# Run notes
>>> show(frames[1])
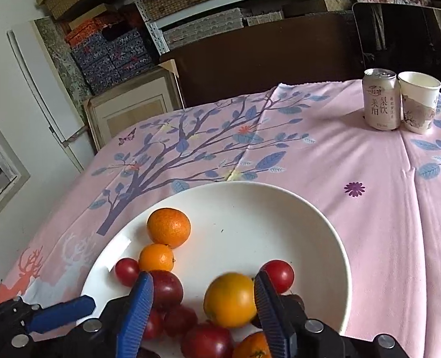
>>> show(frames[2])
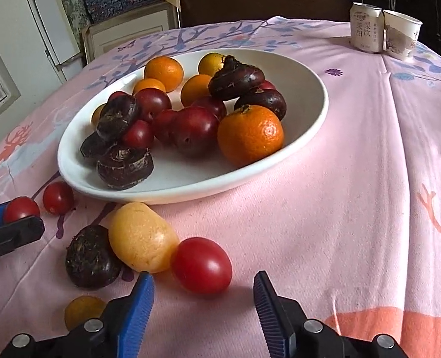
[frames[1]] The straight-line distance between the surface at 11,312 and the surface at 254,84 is 119cm.
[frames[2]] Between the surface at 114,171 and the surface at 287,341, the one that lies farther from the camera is the surface at 114,171.
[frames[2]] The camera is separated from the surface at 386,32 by 33cm.
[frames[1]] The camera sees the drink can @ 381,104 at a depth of 32cm.
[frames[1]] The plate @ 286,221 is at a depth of 24cm.
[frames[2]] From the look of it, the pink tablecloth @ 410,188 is 15cm from the camera.
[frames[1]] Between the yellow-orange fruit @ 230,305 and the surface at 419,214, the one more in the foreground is the yellow-orange fruit @ 230,305.
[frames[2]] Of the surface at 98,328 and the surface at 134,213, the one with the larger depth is the surface at 134,213.
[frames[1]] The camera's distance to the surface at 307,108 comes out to 47cm.
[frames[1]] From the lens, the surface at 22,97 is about 105cm away.
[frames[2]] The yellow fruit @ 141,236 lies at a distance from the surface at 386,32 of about 49cm.
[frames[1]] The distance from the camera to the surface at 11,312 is 13cm.
